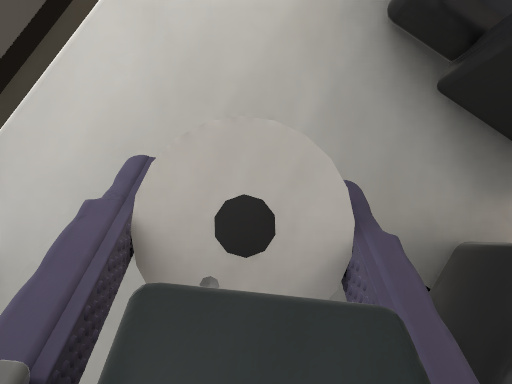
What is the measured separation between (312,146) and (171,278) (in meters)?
0.055

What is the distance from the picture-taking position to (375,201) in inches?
11.16

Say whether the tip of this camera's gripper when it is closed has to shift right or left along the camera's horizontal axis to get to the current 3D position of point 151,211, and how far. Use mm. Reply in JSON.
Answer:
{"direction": "left", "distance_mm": 25}

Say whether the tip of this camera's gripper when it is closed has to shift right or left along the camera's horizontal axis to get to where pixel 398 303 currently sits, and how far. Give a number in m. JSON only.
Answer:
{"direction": "right", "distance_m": 0.038}

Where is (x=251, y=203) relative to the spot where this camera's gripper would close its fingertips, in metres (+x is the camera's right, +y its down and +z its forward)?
(0.003, 0.005, -0.042)

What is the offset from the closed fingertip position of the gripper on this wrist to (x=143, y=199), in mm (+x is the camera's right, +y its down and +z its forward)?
(-27, 4, -43)

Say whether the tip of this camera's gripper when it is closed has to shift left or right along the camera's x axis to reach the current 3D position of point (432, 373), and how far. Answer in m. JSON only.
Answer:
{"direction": "right", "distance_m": 0.038}

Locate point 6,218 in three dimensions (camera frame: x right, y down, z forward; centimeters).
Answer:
(-14.8, 1.6, 26.5)

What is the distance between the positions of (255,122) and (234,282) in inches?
1.82

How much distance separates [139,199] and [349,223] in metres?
0.060

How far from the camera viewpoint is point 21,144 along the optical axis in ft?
0.884

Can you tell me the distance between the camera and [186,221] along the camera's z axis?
0.412 feet

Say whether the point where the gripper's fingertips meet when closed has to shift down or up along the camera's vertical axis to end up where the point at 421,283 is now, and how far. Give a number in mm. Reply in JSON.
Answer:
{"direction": "down", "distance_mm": 25}

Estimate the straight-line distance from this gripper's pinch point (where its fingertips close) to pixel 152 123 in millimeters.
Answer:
130

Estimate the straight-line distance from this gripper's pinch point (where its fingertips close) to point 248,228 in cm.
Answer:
4.4

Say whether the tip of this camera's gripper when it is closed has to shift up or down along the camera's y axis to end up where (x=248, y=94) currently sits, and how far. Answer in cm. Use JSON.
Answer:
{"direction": "up", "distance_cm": 6.1}

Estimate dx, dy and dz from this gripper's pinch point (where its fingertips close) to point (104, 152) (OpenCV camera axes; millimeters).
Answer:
(-88, -23, 104)

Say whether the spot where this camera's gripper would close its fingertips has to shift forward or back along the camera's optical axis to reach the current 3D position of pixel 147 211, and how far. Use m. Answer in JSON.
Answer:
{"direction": "back", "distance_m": 0.044}

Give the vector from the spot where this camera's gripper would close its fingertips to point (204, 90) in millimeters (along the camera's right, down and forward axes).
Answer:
(-28, -63, 113)

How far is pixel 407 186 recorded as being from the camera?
11.26 inches
